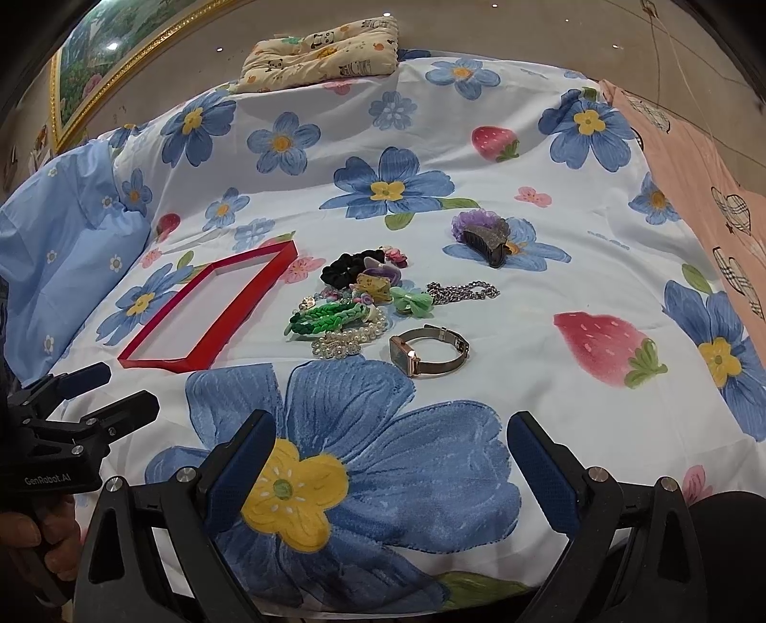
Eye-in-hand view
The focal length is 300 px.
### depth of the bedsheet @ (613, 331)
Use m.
The camera is 0.226 m from the bedsheet @ (613, 331).

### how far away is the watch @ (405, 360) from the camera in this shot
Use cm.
Approximately 22.8 cm.

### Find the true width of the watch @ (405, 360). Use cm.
It's about 6.6 cm across.

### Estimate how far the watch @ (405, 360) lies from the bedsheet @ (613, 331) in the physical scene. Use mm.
Around 206 mm, point to point.

